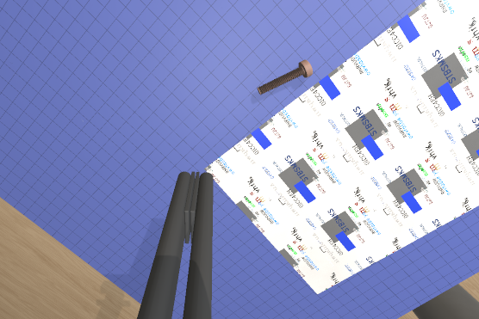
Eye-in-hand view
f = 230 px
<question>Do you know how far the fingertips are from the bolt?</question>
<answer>The bolt is 4.9 inches away.</answer>
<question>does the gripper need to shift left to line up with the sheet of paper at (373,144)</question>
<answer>No</answer>
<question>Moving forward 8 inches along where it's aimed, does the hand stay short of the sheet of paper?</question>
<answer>No</answer>
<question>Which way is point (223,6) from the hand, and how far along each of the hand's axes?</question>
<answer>Head 0.7 inches to the right, 4.5 inches up and 3.9 inches forward.</answer>
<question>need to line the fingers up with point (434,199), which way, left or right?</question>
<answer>Hmm, right.</answer>
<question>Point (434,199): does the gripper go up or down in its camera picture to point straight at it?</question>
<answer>Down from the camera's view.</answer>
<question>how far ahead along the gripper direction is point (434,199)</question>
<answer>Close to 3.2 inches.</answer>
